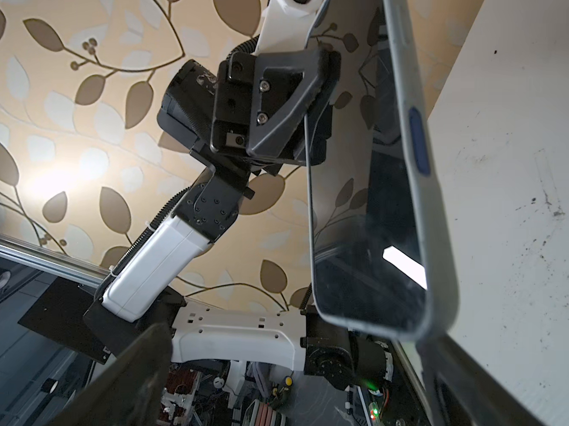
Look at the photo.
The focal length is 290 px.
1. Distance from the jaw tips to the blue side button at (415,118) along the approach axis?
Moving straight along its axis, the tool tip reaches the level of the blue side button at (415,118) after 2.7 centimetres.
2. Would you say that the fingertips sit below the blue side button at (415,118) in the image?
Yes.
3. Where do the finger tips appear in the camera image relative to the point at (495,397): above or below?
The finger tips appear above the point at (495,397) in the camera image.
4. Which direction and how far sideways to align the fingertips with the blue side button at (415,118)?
For the fingers to line up with the blue side button at (415,118), the hand should shift 3.9 centimetres right.
